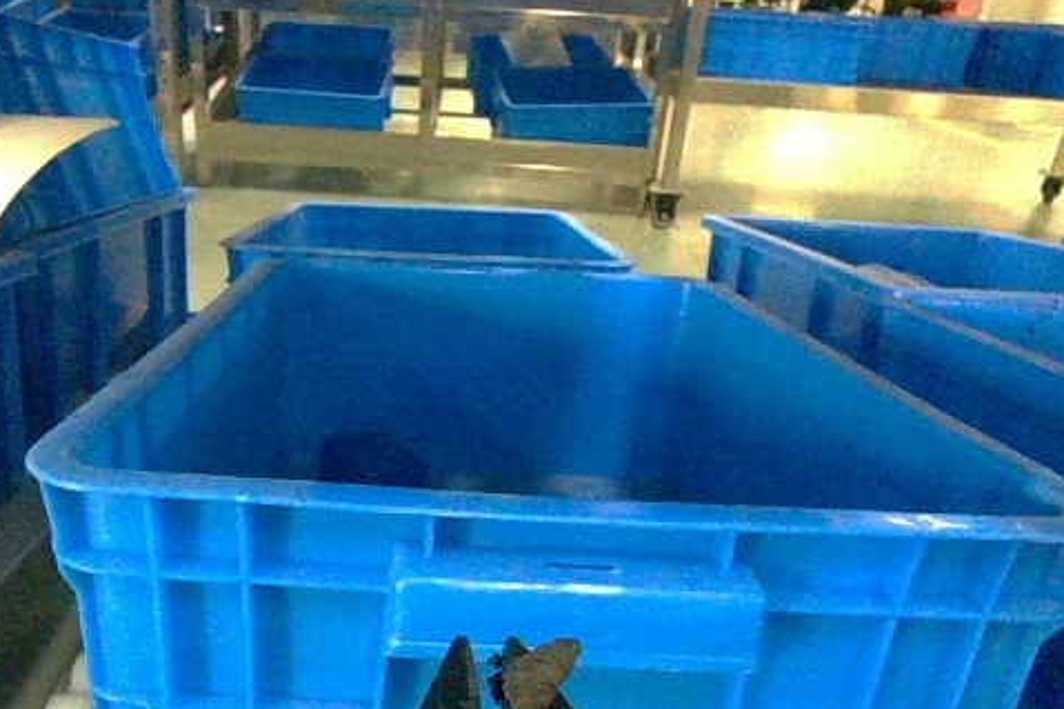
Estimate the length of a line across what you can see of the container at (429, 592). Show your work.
True size ≈ 29.9 cm
Opposite edges: (66, 574), (1062, 624)
Size in the image = √((1062 − 66)² + (624 − 574)²) = 997 px
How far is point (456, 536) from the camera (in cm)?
25.3
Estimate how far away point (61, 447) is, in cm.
27.0
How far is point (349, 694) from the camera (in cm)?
27.9
